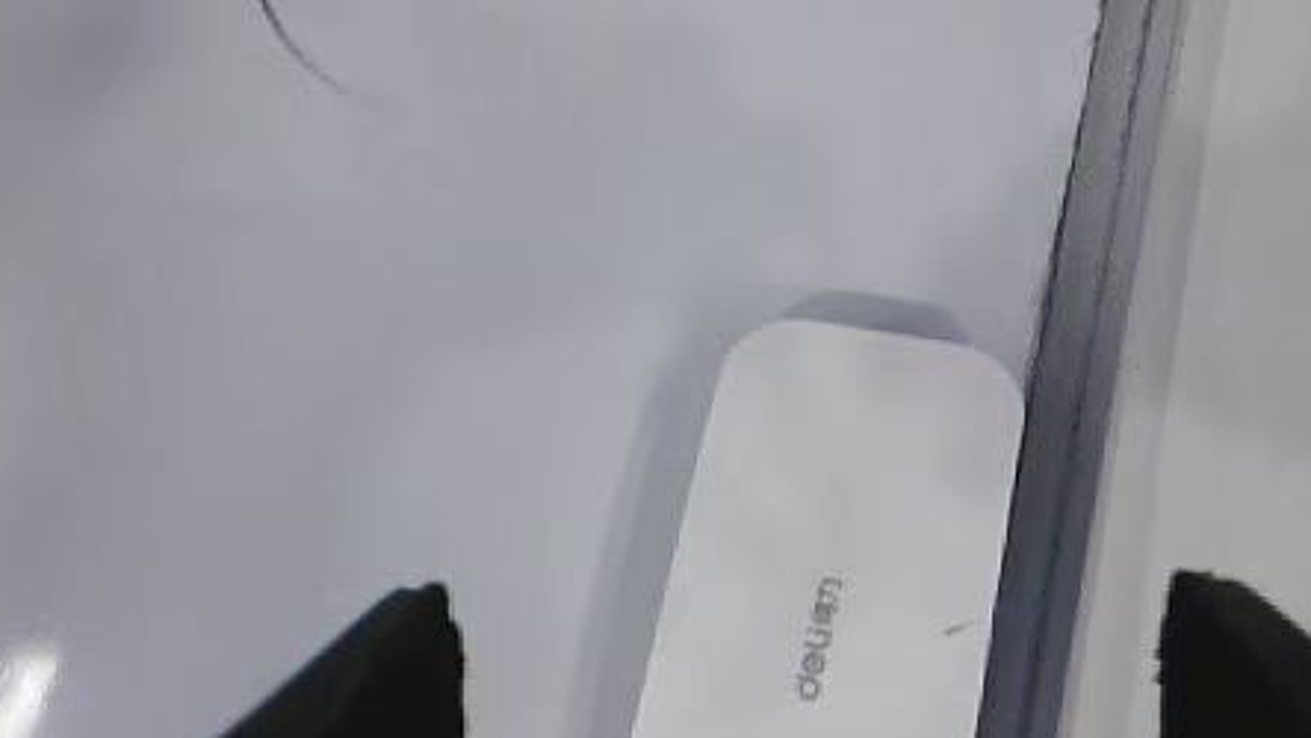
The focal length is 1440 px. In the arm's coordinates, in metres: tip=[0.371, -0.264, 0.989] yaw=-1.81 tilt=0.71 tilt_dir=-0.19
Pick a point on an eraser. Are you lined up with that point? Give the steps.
Eraser: at (810, 707)
Where the gripper would land if lowered vertically: (826, 735)
Gap right in the image ≈ -0.003 m
Gap up in the image ≈ 0.005 m
Image right, in the arm's axes = (cos(yaw), sin(yaw)) = (cos(-1.81), sin(-1.81)) = (-0.237, -0.972)
Image up, in the arm's axes = (-sin(yaw), cos(yaw)) = (0.972, -0.237)
Move = gap right × image right + gap up × image up = -0.003 × (-0.237, -0.972) + 0.005 × (0.972, -0.237) = (0.006, 0.002) m
New position = tip + move = (0.371, -0.264) + (0.006, 0.002) = (0.377, -0.262) m
Distance to move = √(0.006² + 0.002²) = 0.006 m
Lined up (within 0.02 m)? 0.006 < 0.02, so yes
